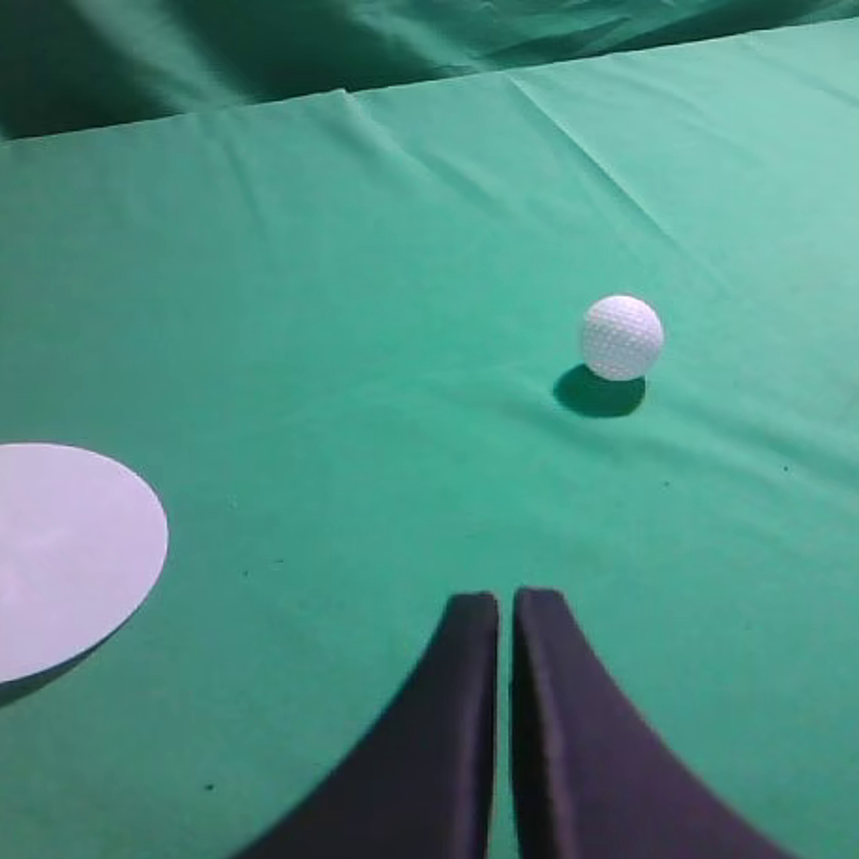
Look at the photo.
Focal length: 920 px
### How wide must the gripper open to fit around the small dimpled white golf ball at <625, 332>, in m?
~0.037 m.

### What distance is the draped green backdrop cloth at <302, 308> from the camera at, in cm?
~49.2 cm.

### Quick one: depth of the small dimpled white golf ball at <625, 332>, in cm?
~41.7 cm.

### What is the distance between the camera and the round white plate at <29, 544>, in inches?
~14.1 in.

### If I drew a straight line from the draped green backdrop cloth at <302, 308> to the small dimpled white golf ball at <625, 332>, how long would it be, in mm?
~179 mm.

